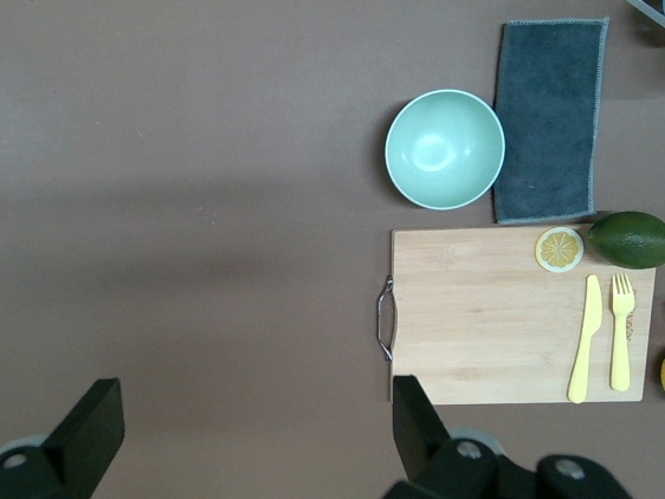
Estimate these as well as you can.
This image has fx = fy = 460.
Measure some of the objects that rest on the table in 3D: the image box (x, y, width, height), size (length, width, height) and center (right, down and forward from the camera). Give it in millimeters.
- mint green bowl: [386, 89, 119, 121]; [131, 126, 43]; [128, -116, 544] mm

